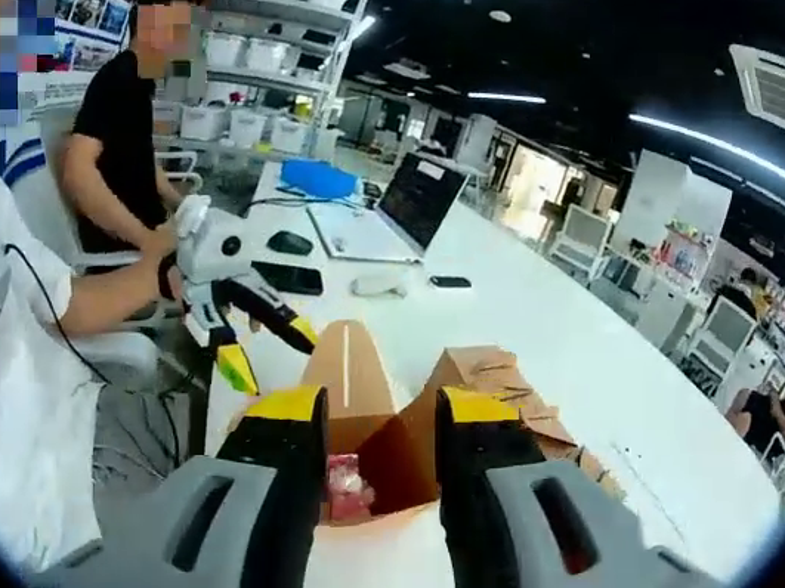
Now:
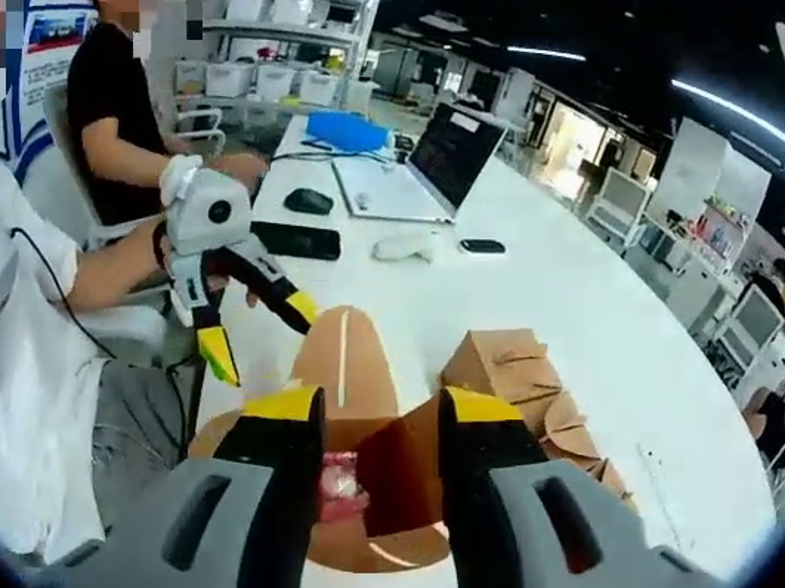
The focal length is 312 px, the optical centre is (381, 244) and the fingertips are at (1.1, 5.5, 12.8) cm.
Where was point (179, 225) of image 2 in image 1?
[194, 256]
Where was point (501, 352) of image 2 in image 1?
[476, 363]
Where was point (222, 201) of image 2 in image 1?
[233, 237]
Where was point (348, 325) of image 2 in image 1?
[349, 336]
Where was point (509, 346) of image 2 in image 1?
[482, 357]
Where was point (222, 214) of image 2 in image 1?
[233, 249]
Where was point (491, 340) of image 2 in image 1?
[466, 354]
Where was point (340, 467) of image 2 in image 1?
[345, 466]
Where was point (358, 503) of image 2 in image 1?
[364, 498]
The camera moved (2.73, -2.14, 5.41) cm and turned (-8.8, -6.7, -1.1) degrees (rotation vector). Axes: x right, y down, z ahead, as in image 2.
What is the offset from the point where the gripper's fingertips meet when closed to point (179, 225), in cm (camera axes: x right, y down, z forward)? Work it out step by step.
In image 1: (194, 256)
Lens distortion: too large to triangulate
Depth by eye: about 22.2 cm
Right of the camera: about -17.0 cm
Down from the camera: about -1.6 cm
Offset = (right, down, depth) - fingertips = (-17.0, -1.6, 22.2) - (1.1, 5.5, 12.8) = (-18.1, -7.1, 9.4) cm
Between the fingers? no
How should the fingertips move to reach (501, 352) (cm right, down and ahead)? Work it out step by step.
In image 1: (476, 363)
Lens distortion: noticeable, but triangulation still works here
With the camera's turn undone = (476, 363) rotated by (8.8, 6.7, 1.1) degrees = (510, 317)
Parallax in y = 317 - 352 = -35 px
Pixels from centre = 317 - 244 = 73 px
Depth = (focal length * move down - pixels from centre * move ahead) / parallax = (312 * (-2.14) - 73 * 5.41) / (-35) = (-667.68 - 394.93) / (-35) = -1062.61 / (-35) = 30.4 cm
Right of the camera: about 12.9 cm
Down from the camera: about 11.6 cm
Offset = (right, down, depth) - fingertips = (12.9, 11.6, 30.4) - (1.1, 5.5, 12.8) = (11.8, 6.1, 17.6) cm
Between the fingers? no
